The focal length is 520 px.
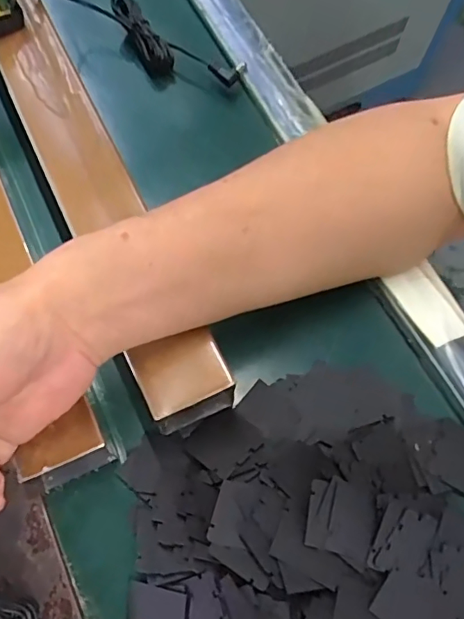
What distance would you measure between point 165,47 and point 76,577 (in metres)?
0.395

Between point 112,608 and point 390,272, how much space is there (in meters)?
0.266

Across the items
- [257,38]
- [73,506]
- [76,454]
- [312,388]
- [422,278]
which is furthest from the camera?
[257,38]

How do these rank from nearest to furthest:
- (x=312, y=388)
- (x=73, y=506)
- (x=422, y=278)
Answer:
(x=73, y=506) < (x=312, y=388) < (x=422, y=278)

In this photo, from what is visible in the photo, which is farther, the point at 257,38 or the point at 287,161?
the point at 257,38

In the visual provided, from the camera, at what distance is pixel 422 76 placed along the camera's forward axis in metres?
1.471

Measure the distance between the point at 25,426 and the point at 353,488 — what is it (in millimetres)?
178

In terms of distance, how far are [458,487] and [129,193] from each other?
10.41 inches

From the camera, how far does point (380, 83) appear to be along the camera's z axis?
1.353 m

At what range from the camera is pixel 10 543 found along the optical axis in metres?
0.283

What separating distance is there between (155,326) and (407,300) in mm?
178

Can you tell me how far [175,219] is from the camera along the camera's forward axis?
10.02 inches

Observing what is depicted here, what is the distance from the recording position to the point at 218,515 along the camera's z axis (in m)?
0.277

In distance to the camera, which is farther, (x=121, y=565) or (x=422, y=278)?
(x=422, y=278)

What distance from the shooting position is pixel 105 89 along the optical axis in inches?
18.84

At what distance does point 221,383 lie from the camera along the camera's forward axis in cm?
28.9

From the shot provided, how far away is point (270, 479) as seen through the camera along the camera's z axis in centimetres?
29.4

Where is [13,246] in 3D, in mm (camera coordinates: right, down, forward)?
(-138, -38, 315)

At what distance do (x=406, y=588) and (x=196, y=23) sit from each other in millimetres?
454

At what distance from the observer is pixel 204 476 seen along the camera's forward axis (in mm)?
299

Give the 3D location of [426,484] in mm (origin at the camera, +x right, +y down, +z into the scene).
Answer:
(108, 103, 314)

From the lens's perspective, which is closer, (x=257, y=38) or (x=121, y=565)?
(x=121, y=565)

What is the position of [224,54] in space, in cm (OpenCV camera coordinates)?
(-1.1, -20.6, 44.9)
